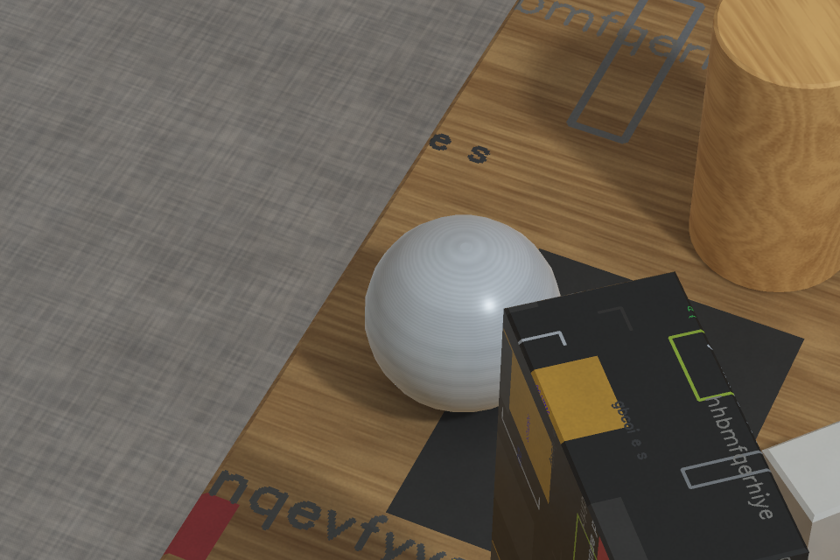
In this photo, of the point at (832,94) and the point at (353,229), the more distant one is the point at (353,229).
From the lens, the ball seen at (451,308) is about 81 centimeters away.
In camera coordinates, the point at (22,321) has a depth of 186 centimeters.
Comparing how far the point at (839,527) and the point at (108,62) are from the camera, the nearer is the point at (839,527).
